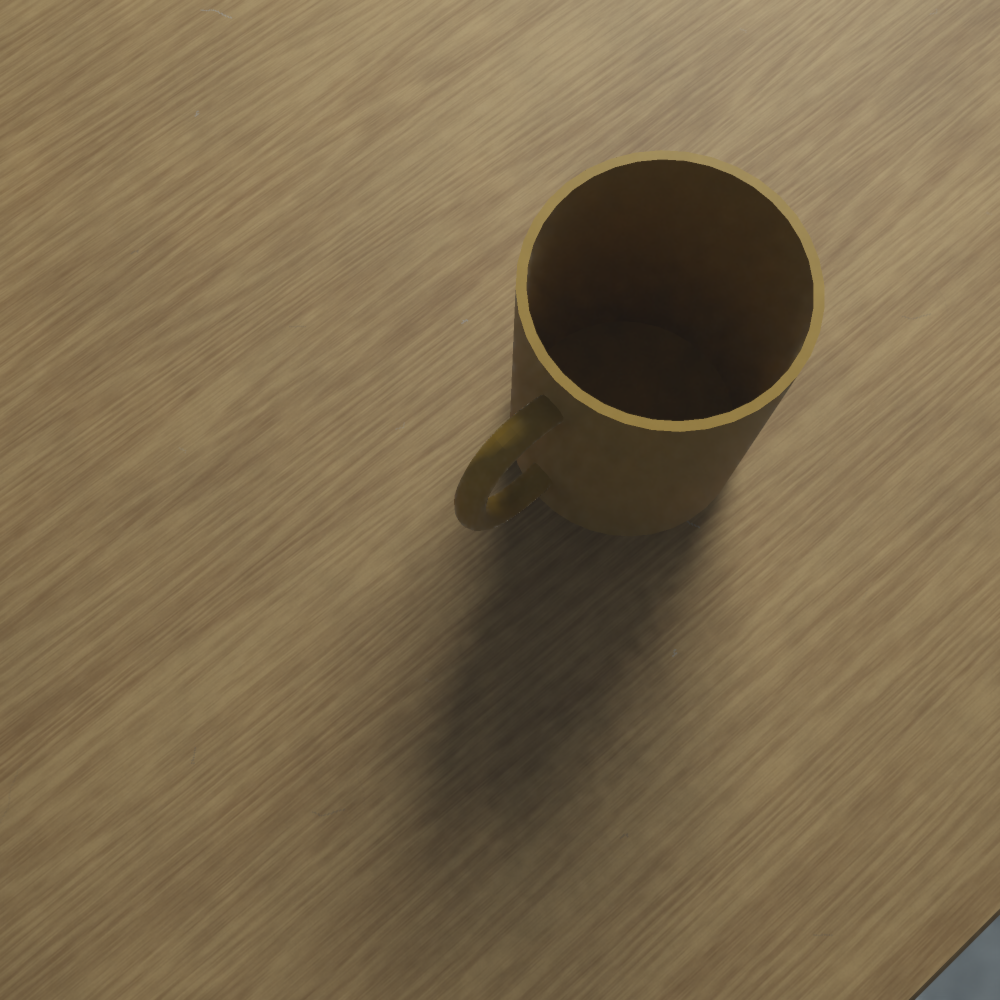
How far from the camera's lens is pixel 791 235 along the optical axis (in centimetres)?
33.0

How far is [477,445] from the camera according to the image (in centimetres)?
42.8

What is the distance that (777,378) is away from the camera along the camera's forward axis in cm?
35.4

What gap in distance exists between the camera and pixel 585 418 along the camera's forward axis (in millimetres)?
320

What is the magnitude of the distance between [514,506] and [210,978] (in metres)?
0.18

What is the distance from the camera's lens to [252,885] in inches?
15.13

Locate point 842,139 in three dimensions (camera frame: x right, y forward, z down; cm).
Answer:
(13.8, 46.5, -14.5)

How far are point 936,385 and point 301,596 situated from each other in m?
0.25

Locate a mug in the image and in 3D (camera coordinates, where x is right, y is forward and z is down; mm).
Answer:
[650,337], at (57, 436, -61)

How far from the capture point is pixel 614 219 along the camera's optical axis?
36.2 centimetres

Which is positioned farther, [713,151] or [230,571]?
[713,151]

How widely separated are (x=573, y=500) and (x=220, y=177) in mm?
197

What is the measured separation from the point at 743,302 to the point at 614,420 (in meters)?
0.10

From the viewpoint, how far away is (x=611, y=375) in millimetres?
431

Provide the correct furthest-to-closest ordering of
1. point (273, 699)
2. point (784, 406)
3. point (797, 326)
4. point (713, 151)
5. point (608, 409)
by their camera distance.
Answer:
point (713, 151) → point (784, 406) → point (273, 699) → point (797, 326) → point (608, 409)

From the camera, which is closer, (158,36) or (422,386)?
(422,386)

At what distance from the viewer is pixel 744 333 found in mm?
393

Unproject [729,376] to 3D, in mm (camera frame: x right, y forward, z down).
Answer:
(84, 423, -45)
